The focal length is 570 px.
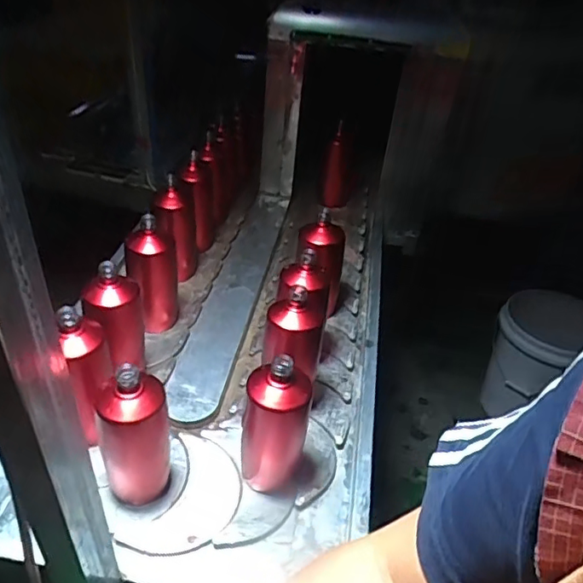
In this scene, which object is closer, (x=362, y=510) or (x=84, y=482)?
(x=84, y=482)

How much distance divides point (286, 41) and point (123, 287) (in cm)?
66.2

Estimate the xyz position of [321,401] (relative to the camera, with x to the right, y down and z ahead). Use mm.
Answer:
(47, 171, 882)

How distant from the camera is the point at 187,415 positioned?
0.817 meters

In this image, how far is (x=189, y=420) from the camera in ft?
2.667

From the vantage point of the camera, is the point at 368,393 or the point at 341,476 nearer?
the point at 341,476

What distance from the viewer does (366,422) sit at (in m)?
0.830

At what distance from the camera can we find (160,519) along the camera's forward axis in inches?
27.38

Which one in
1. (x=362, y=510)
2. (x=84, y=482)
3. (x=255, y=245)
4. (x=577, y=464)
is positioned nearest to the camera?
(x=577, y=464)

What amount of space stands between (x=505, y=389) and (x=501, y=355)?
0.102m

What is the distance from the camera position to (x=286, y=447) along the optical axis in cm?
73.8

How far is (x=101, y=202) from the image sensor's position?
1528mm

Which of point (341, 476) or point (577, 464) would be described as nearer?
point (577, 464)

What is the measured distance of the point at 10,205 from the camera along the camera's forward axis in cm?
33.0

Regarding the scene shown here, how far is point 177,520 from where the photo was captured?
2.297 ft

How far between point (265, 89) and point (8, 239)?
97.2cm

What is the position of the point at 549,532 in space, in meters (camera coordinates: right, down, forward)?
(0.100, 0.093, 0.218)

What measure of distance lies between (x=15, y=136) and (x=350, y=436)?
1133mm

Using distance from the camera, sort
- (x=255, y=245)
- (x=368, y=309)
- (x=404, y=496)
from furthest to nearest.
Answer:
(x=404, y=496) → (x=255, y=245) → (x=368, y=309)

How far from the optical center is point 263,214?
1.320 metres

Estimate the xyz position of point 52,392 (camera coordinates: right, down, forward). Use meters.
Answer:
(-0.172, 0.073, 0.408)

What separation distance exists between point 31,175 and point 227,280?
752 millimetres

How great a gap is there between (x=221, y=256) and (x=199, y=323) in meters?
0.242
